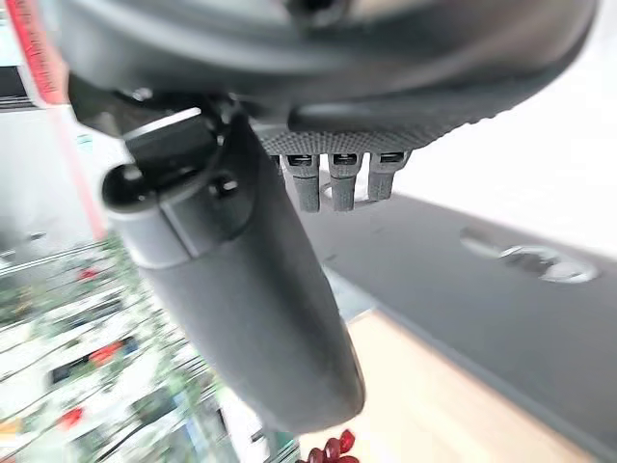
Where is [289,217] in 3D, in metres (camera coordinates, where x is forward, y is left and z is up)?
(0.065, 0.004, 0.005)

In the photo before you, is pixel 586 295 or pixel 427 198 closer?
pixel 586 295

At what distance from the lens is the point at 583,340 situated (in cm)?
34.2

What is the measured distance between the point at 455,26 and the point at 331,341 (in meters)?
0.067

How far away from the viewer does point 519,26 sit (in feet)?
0.138

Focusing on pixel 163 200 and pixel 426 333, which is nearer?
pixel 163 200

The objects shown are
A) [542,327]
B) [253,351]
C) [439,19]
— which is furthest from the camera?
[542,327]

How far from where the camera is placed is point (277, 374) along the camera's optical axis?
0.069 metres

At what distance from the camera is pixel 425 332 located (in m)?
0.368

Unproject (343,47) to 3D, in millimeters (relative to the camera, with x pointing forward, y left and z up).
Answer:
(43, -6, 28)

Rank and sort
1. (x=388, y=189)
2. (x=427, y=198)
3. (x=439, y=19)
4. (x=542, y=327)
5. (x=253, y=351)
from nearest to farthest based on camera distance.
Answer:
(x=439, y=19) → (x=253, y=351) → (x=388, y=189) → (x=542, y=327) → (x=427, y=198)

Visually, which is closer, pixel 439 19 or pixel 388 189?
pixel 439 19

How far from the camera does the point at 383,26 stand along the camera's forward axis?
1.61 inches

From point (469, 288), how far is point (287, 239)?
45.3 cm

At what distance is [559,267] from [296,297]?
1.887 feet

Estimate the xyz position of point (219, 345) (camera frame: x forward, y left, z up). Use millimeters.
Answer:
(64, 19, -23)

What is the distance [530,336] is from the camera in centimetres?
35.3

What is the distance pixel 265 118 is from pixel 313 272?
36 millimetres

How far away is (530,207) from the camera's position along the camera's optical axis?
0.528 metres

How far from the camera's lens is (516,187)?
0.534 metres

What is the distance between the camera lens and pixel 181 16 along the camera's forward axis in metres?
0.039

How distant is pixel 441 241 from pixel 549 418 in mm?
330
